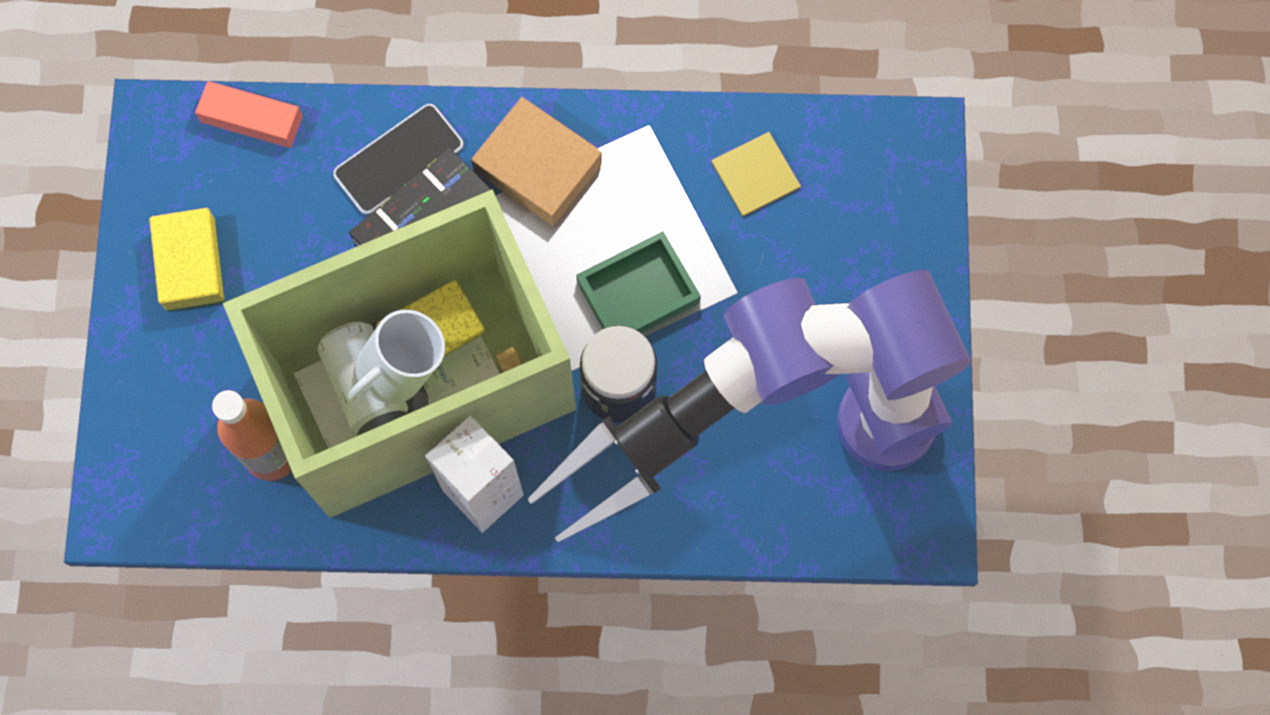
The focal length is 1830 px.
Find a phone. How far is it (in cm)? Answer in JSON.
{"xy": [395, 158], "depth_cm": 214.6}
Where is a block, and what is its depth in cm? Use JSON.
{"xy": [249, 114], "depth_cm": 213.7}
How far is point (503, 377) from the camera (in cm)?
185.7
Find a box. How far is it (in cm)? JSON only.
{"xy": [537, 161], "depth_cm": 211.5}
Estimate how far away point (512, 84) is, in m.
3.185
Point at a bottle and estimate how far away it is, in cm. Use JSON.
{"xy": [250, 435], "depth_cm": 189.6}
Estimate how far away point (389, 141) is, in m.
2.152
